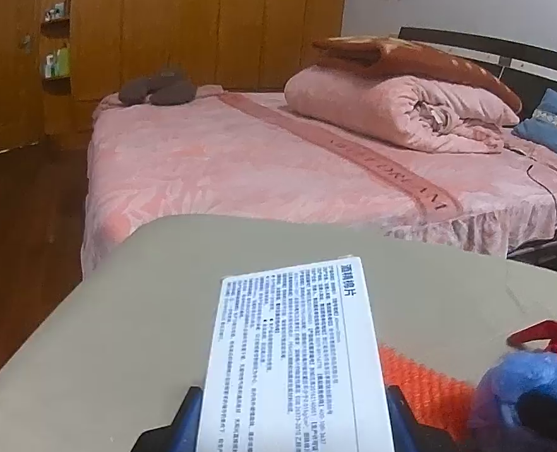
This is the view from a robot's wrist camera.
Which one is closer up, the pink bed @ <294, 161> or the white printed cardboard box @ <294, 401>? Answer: the white printed cardboard box
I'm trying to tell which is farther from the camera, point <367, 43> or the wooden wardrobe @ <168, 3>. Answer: the wooden wardrobe @ <168, 3>
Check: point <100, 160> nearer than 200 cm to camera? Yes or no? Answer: yes
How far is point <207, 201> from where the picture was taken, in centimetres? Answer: 65.5 cm
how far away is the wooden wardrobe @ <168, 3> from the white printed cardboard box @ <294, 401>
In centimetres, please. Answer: 320.8 cm
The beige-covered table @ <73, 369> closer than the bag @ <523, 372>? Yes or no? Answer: no
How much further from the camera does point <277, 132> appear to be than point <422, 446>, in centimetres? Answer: 105.8 cm
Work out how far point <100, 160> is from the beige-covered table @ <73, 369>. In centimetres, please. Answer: 76.4 cm
